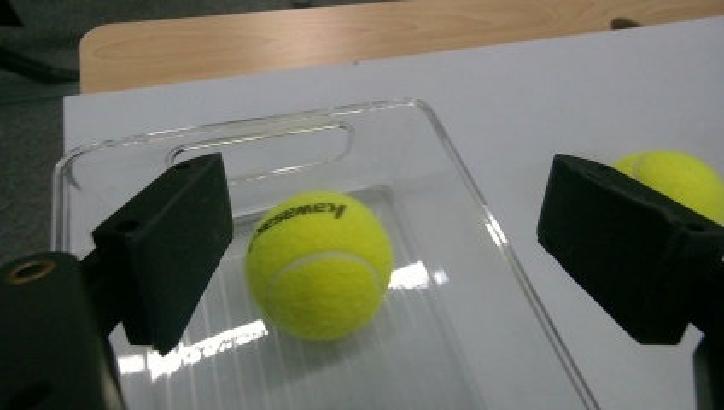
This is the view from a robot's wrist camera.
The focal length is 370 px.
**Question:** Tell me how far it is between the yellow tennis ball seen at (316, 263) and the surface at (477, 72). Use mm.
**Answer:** 248 millimetres

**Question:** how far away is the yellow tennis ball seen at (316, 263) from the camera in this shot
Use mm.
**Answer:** 144 millimetres

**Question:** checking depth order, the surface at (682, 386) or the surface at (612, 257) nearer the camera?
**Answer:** the surface at (612, 257)

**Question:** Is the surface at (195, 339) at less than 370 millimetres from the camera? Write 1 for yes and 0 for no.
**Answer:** 1

